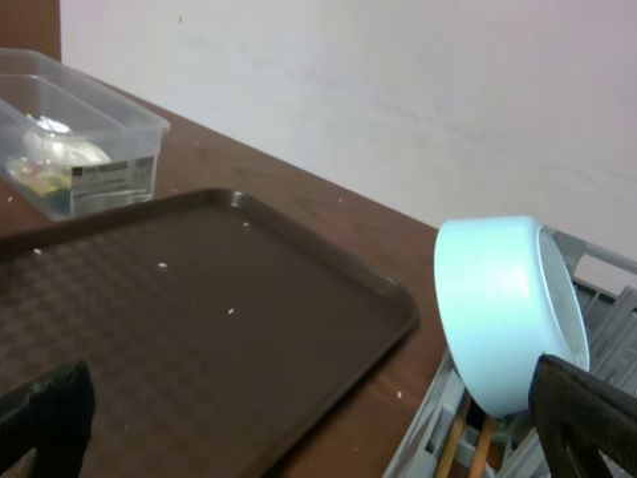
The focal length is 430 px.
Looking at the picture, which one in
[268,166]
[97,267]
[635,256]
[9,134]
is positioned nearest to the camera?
[97,267]

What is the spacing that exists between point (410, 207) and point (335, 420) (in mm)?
399

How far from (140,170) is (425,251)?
35.5 centimetres

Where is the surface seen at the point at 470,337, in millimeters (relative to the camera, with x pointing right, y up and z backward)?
(75, -49, -212)

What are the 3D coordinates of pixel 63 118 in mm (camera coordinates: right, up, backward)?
(-353, 166, -584)

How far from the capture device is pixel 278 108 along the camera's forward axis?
27.45 inches

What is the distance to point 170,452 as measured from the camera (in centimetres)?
25.1

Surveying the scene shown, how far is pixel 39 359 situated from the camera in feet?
0.926

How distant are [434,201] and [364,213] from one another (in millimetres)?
102

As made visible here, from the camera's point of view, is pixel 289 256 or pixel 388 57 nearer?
pixel 289 256

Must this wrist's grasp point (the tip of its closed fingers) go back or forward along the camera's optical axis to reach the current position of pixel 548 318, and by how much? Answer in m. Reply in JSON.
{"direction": "forward", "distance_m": 0.108}

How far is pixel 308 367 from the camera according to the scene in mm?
335

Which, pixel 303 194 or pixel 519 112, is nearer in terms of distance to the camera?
pixel 519 112

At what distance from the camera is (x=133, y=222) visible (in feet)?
1.475

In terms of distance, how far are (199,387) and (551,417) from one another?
25.5 cm

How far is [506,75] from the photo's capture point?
1.728 ft

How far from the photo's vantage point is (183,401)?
0.282m

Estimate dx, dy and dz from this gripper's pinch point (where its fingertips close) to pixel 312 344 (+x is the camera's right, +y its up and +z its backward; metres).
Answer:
(-0.003, -0.053, -0.263)

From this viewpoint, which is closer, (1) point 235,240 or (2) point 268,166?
(1) point 235,240

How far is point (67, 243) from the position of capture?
0.395 meters

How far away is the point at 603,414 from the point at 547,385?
14 millimetres

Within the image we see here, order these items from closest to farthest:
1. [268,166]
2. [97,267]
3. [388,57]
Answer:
[97,267]
[388,57]
[268,166]

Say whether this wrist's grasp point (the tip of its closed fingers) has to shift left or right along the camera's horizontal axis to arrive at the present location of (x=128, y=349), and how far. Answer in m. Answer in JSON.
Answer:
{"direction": "left", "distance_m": 0.136}

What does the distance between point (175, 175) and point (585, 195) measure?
1.712 ft

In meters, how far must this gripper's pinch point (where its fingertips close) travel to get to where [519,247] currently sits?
0.166

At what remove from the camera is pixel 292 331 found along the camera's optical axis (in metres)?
0.365

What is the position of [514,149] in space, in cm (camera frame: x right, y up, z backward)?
(24.8, 11.4, -54.7)
